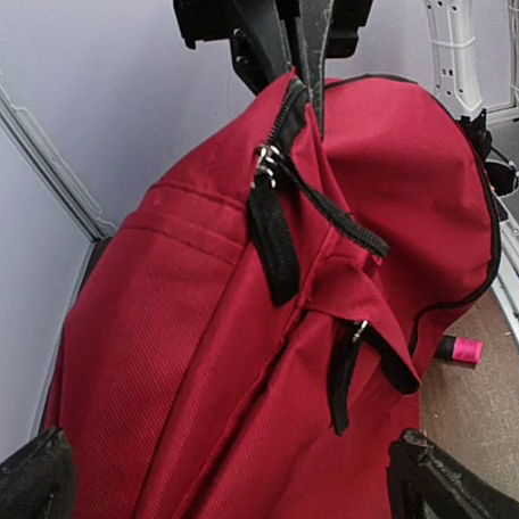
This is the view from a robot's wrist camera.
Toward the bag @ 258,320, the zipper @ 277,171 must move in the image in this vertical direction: down.
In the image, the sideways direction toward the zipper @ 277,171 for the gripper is right.
